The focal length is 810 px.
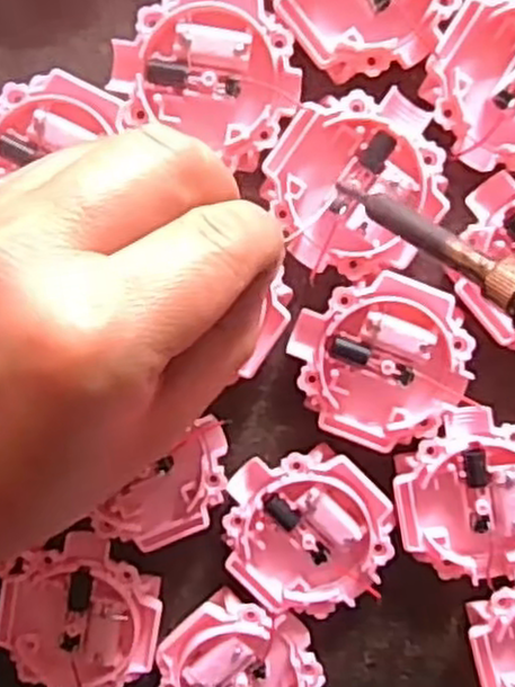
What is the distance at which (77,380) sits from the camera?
16.0cm

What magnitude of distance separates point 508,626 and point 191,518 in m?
0.108

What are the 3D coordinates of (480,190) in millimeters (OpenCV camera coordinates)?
(68, -46, 247)

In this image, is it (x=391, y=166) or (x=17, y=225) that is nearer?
(x=17, y=225)

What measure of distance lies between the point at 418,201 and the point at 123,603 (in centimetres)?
15.7

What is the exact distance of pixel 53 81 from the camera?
0.242 metres

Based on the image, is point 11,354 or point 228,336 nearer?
point 11,354

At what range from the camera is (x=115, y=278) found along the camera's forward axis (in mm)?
167

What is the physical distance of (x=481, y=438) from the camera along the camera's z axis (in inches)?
9.91

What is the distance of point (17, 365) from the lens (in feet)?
0.527

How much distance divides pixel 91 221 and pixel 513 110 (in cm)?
13.5

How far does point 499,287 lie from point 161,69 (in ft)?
0.388

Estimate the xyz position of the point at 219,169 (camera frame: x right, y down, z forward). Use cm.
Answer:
(-0.9, -4.2, 19.7)

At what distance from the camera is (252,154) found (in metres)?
0.243

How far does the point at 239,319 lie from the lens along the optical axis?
0.210 metres

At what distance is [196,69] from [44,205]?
0.091 meters

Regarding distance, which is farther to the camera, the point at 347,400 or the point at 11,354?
the point at 347,400

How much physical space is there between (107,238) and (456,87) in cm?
12.2

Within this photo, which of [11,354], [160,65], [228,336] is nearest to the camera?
[11,354]

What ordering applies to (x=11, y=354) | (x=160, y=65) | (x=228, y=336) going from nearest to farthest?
(x=11, y=354) → (x=228, y=336) → (x=160, y=65)

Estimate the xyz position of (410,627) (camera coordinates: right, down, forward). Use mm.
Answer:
(52, 97, 273)

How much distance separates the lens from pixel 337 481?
0.835ft

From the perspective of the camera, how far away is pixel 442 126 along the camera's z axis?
240 mm
